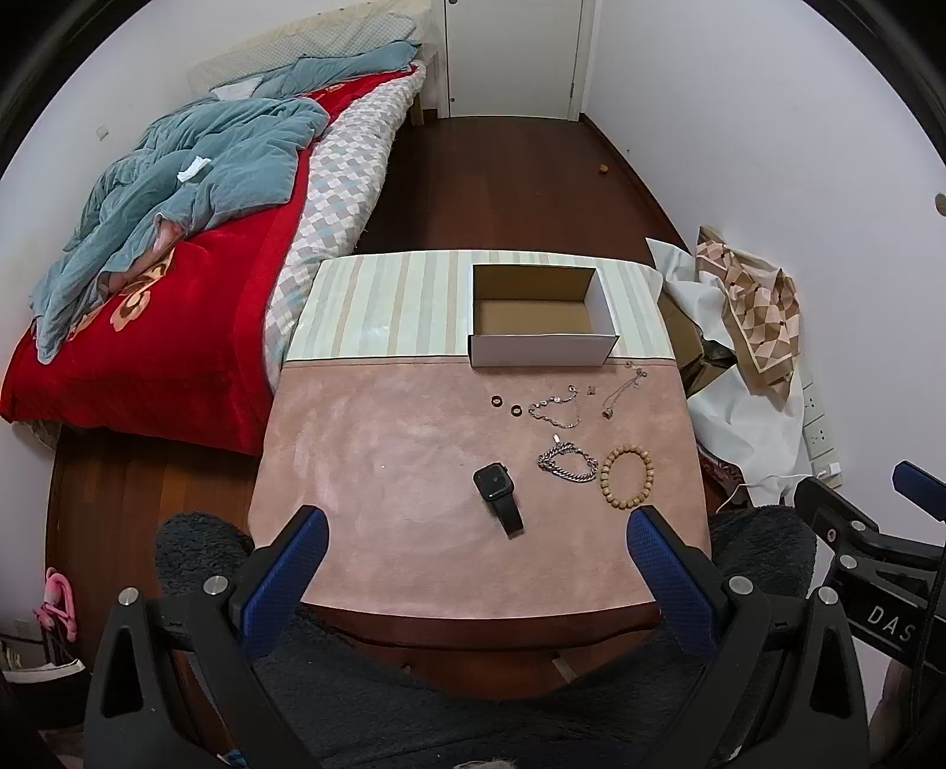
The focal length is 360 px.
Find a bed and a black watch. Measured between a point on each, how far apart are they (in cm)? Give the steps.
Bed: at (178, 266), depth ≈ 50.7 cm
Black watch: at (497, 488), depth ≈ 35.2 cm
Offset in the image plane ≈ 71.3 cm
Depth offset = 50.7 - 35.2 = 15.5 cm
Total distance = √(offset in the image plane² + depth offset²) = √(71.3² + 15.5²) = 73.0 cm
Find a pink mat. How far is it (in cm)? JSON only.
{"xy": [384, 472], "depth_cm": 40.4}
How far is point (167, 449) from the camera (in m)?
0.849
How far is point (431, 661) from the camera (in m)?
0.672
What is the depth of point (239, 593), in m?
0.063
